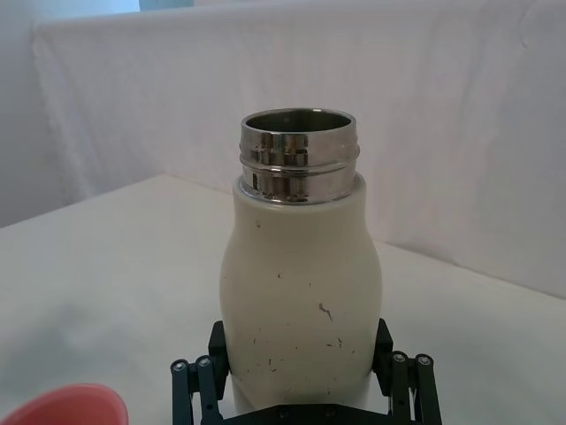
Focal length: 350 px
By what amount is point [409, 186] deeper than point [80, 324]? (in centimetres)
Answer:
about 7.2 cm
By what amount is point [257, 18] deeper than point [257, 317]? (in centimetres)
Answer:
about 32.1 cm
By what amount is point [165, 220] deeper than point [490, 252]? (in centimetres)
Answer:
about 16.2 cm
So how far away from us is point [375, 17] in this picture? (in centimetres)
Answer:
about 36.5 cm
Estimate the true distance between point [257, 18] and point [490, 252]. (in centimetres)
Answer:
about 40.6 cm
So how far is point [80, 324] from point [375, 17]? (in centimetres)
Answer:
about 43.9 cm
